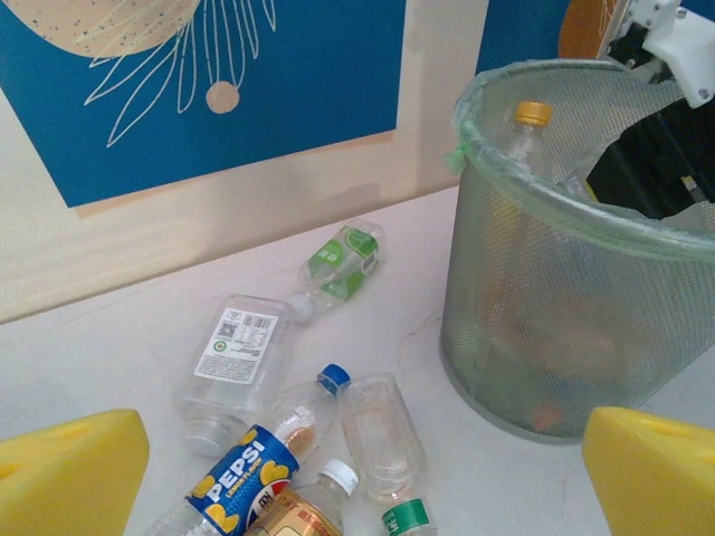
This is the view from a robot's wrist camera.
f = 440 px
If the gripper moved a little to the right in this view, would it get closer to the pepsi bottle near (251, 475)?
no
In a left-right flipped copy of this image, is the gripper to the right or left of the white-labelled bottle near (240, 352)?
left
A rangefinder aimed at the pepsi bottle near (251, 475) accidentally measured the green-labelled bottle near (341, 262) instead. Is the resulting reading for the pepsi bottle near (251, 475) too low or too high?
too high
